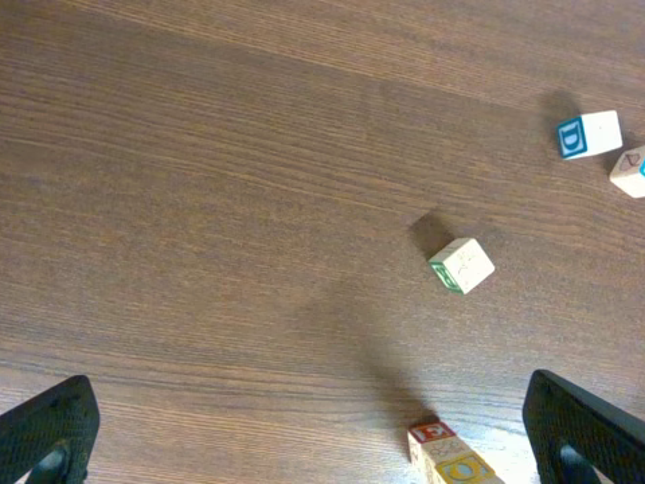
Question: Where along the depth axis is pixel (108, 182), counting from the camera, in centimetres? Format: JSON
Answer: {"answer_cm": 32.0}

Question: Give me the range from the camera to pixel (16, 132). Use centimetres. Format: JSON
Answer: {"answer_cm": 31.3}

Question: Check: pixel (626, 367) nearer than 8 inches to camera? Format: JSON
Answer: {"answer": false}

